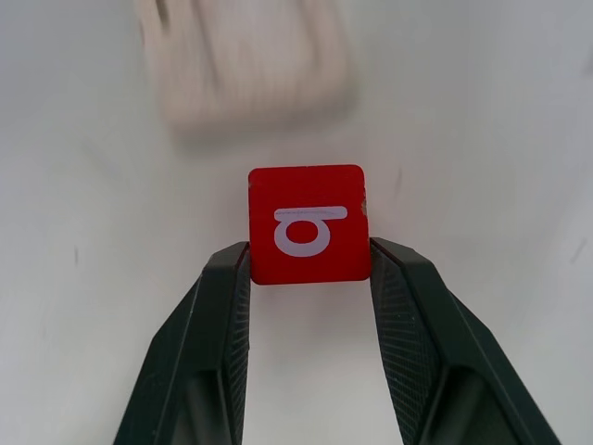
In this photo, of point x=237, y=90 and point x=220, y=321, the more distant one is point x=237, y=90.
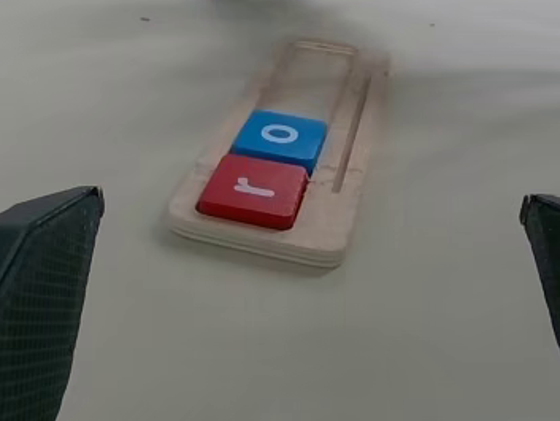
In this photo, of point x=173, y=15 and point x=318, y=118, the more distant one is point x=173, y=15.
